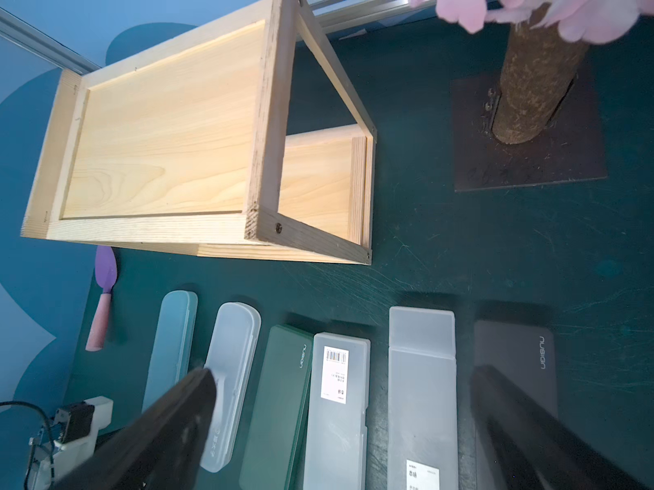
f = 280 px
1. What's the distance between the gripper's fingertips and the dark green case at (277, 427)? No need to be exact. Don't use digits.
thirteen inches
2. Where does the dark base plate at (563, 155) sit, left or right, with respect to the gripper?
right
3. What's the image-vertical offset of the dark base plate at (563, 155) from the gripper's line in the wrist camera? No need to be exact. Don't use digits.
up by one inch
